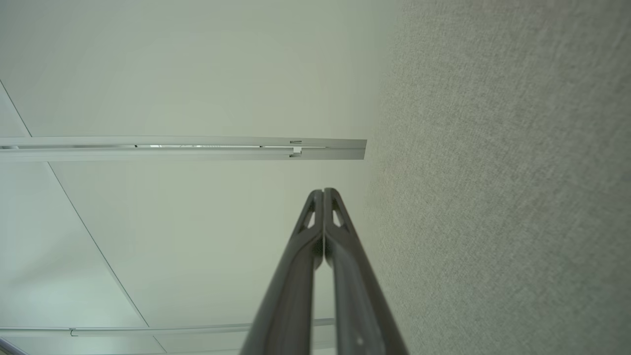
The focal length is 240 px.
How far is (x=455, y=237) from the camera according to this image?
0.18 metres

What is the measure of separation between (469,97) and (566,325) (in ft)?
0.46

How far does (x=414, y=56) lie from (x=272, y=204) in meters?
0.71

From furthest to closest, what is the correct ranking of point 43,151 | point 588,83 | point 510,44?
point 43,151 → point 510,44 → point 588,83

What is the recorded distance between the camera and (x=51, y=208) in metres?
0.77

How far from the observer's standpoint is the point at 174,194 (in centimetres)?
81.5

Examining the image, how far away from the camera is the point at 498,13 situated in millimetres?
144

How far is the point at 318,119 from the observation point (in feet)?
2.35

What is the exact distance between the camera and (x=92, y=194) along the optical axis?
78.5 cm

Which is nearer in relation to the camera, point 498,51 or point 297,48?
point 498,51

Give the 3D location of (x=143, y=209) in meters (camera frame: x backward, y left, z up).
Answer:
(-0.837, 0.602, -0.114)

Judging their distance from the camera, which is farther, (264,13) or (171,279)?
(171,279)

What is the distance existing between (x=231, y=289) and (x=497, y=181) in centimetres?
120.7

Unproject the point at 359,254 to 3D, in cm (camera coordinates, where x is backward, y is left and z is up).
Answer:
(-7.0, -1.2, -2.2)

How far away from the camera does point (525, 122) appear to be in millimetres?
129

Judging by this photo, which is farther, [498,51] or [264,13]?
[264,13]

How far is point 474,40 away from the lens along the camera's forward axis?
0.538ft

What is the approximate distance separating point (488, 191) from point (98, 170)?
0.99 m

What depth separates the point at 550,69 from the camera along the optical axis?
11.5cm

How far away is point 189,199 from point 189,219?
9.2cm

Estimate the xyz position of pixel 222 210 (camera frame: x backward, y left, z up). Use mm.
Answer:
(-867, 333, -120)

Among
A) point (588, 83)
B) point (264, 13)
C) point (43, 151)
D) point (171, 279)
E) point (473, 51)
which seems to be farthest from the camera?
point (171, 279)

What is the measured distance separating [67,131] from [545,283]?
0.99 m
